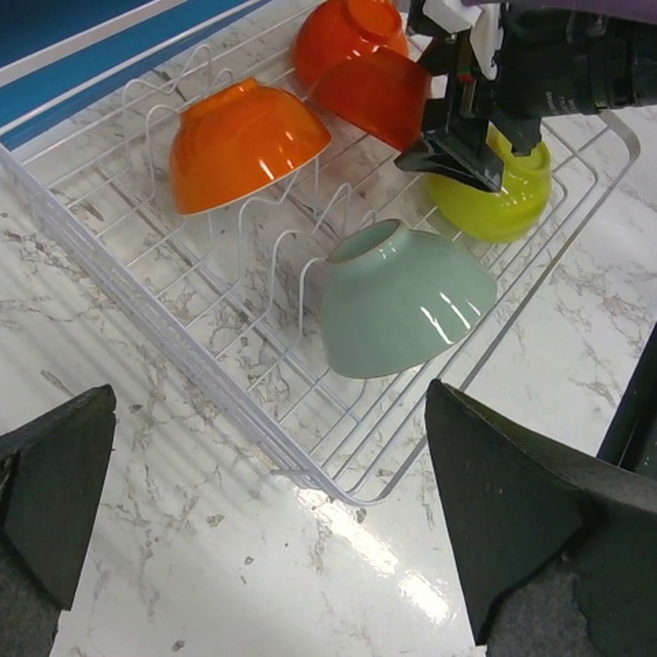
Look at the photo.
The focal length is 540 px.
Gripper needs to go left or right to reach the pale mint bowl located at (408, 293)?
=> right
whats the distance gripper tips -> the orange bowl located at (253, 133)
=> 22.8 centimeters
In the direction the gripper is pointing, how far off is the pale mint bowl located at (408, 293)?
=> 13.2 centimeters
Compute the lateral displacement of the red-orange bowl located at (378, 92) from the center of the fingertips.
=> 7.6 centimeters to the right
